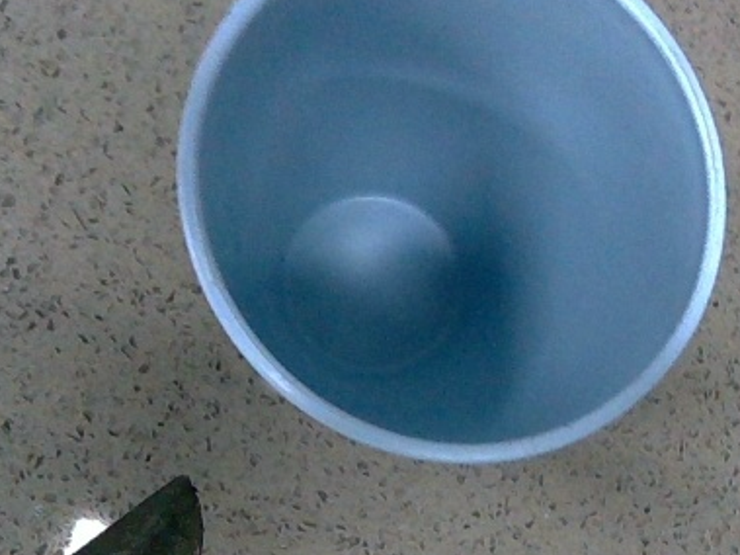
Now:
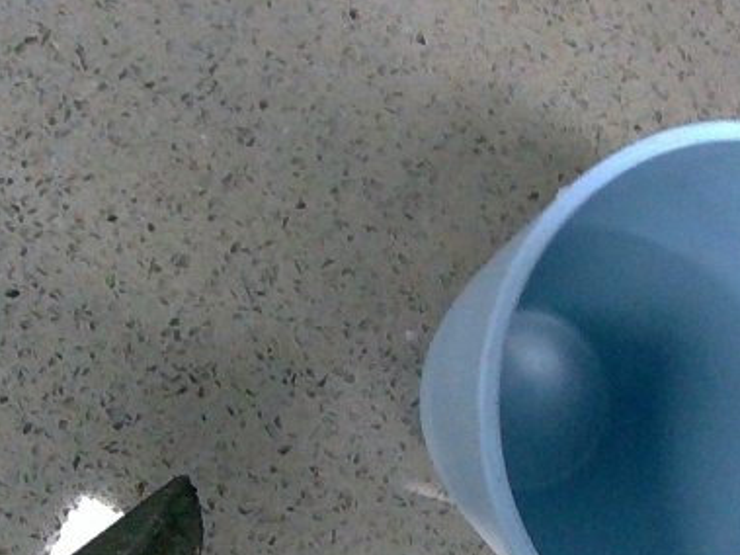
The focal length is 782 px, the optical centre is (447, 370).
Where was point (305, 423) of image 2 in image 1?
[161, 337]
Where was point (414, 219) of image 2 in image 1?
hidden
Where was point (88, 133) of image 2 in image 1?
out of view
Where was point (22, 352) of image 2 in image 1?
out of view
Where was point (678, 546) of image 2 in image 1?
[508, 374]
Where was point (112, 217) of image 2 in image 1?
out of view
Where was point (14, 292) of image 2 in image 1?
out of view
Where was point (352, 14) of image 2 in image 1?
out of view
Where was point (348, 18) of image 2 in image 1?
out of view
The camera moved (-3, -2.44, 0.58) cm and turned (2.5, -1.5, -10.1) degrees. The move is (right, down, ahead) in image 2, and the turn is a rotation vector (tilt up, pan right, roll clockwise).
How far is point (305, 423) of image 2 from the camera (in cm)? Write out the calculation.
Match in image 1: (161, 337)
Lens distortion: small
Without the rotation = (161, 337) rotated by (-2.5, 1.5, 10.1) degrees = (192, 324)
Parallax in x = 192 - 305 = -113 px
Pixels from centre = 192 - 447 = -255 px
Depth = (focal length × move right - pixels from centre × move ahead) / parallax = (782 × (-3) - (-255) × 0.58) / (-113) = (-2346 - (-147.9)) / (-113) = -2198.1 / (-113) = 19.5 cm
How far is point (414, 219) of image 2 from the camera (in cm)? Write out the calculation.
Match in image 1: hidden, so can't triangulate
Estimated depth ≈ 20.1 cm
